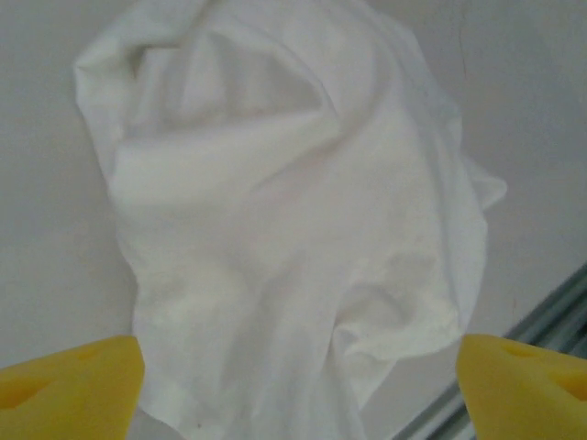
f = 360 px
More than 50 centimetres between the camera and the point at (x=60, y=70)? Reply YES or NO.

NO

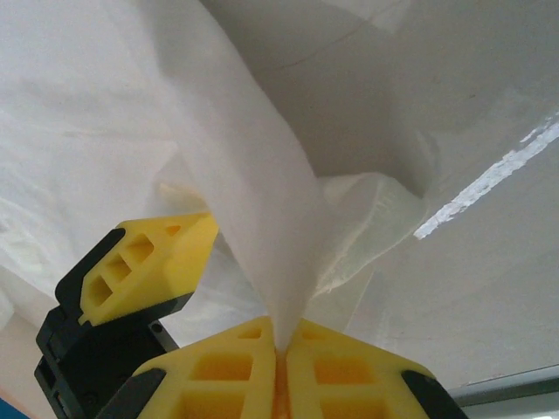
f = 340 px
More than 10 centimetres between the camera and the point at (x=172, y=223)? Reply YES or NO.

YES

